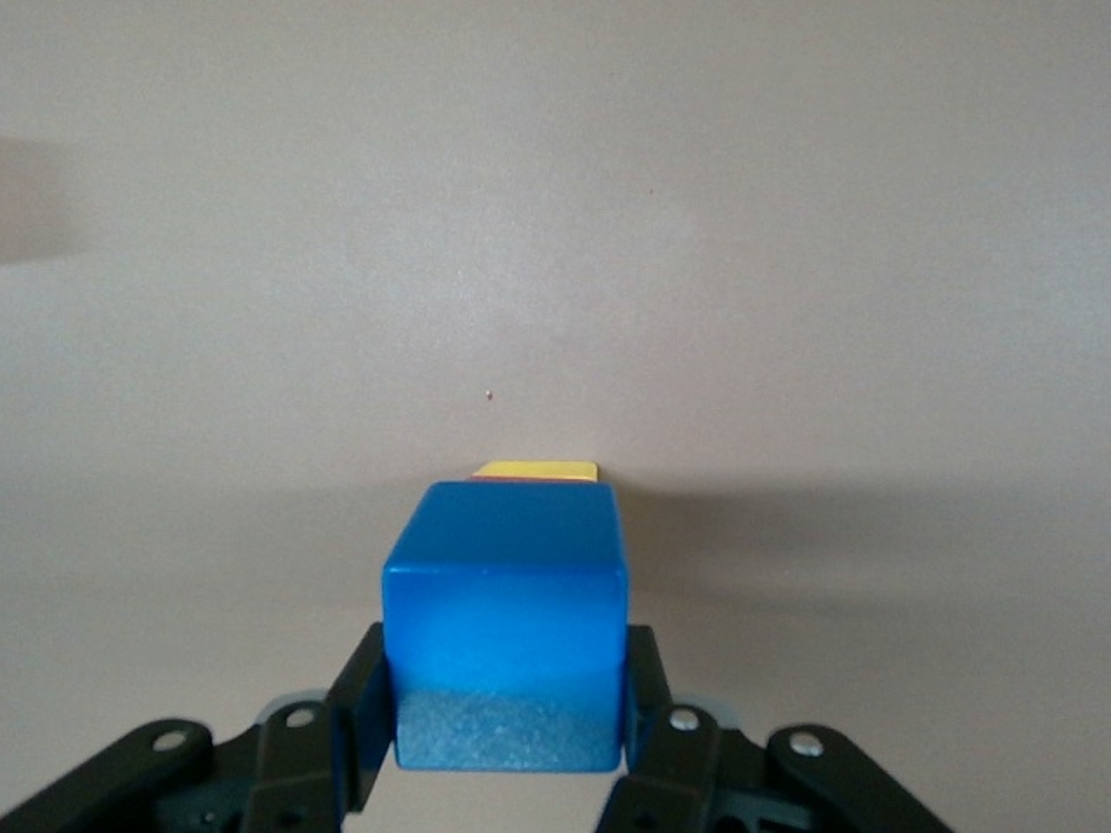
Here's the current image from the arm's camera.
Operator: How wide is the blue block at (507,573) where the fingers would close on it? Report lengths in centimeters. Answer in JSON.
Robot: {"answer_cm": 4.7}
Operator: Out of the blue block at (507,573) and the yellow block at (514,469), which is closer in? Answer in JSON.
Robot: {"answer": "blue block"}
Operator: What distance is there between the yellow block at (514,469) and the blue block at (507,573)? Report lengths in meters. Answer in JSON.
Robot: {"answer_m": 0.165}
